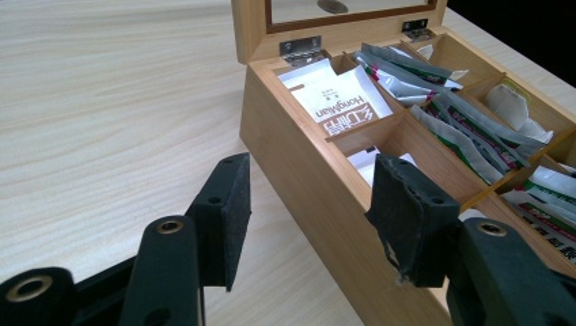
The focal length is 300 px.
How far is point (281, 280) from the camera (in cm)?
18.9
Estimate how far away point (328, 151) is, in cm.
16.3
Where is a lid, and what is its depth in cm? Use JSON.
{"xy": [272, 22], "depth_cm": 19.9}
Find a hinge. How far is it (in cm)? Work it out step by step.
Pixel: (300, 50)
Edges: (299, 40), (304, 64)
Size in pixels = √((304 − 299)² + (64 − 40)²) = 25 px
Physical size ≈ 1.9 cm
Distance from the camera = focal length × physical size / size in pixels = 300 × 1.9 / 25 = 22.8 cm
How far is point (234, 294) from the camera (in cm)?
17.8
